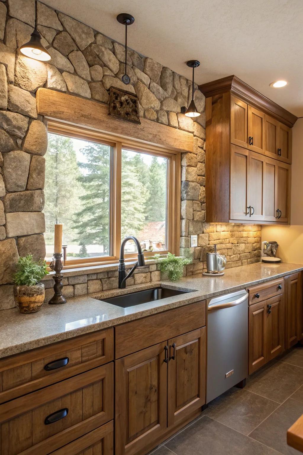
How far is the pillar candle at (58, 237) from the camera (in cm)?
193.5
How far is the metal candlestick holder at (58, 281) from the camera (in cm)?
193.8
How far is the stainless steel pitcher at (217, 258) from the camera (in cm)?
312.1
